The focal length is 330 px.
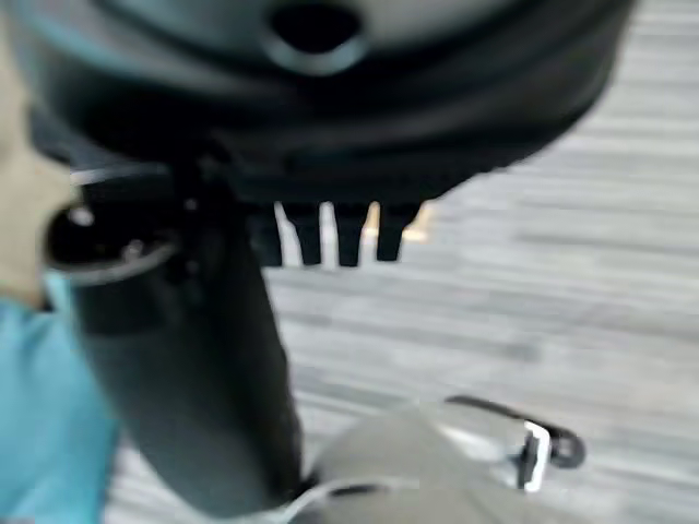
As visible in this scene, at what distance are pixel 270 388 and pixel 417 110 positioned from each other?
75 millimetres

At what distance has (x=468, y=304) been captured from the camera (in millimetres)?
649

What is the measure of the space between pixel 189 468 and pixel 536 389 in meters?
0.649

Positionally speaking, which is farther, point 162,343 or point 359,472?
point 359,472

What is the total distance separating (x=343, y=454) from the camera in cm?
14.9

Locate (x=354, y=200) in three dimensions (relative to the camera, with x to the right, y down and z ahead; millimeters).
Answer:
(1, -17, 75)

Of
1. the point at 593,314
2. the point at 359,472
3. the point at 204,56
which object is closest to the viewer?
the point at 204,56

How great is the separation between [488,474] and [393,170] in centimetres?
18.4

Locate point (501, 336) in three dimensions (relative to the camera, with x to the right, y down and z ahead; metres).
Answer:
(0.288, 0.120, 0.622)

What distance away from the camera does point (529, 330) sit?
61.5 cm

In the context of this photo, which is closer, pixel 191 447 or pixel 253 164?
pixel 253 164

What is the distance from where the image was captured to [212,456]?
0.285ft

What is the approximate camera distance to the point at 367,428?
17.5cm

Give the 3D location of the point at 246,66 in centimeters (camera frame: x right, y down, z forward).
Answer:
(-1.4, -2.7, 4.4)

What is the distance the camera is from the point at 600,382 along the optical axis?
0.577 metres

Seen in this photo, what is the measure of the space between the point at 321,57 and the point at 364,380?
0.658 metres

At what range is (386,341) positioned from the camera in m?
0.664

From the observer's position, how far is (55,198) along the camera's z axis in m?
0.701

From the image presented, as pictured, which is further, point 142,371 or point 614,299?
point 614,299

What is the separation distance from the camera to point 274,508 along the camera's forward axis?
113 mm

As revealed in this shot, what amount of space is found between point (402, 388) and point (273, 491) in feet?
1.856

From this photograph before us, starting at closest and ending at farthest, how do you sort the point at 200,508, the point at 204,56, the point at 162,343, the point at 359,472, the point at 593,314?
1. the point at 204,56
2. the point at 162,343
3. the point at 200,508
4. the point at 359,472
5. the point at 593,314

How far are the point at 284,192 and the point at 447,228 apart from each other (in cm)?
66.4
